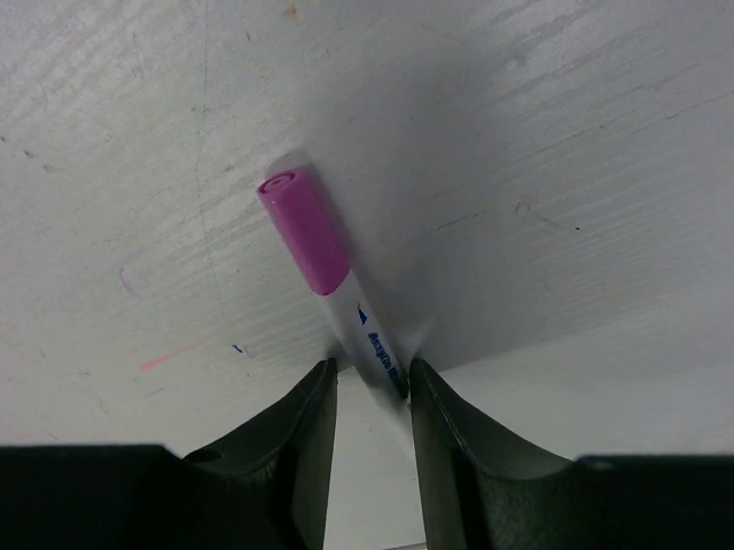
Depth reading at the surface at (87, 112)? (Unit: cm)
10.1 cm
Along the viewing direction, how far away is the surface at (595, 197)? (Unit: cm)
10.8 cm
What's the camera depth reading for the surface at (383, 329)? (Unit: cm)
13.9 cm
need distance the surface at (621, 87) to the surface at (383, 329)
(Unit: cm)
8.6 cm
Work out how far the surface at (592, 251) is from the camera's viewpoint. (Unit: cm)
11.8 cm
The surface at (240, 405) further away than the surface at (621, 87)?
Yep
